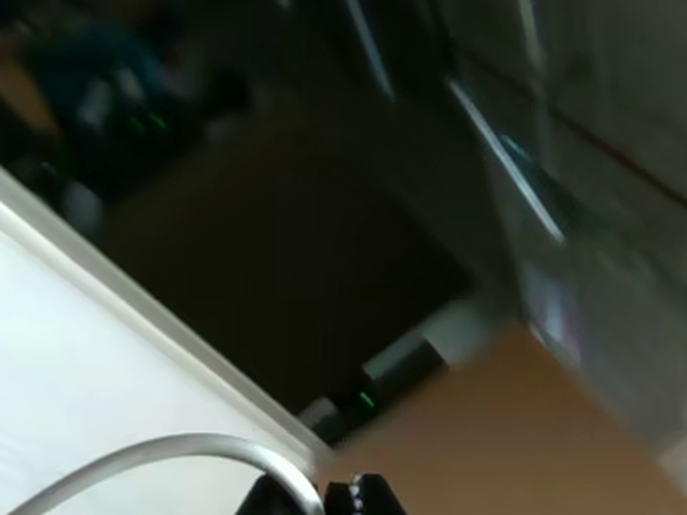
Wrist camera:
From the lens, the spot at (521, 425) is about 99 cm away.
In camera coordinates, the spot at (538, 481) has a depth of 94 cm.
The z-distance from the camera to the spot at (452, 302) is 112 cm.
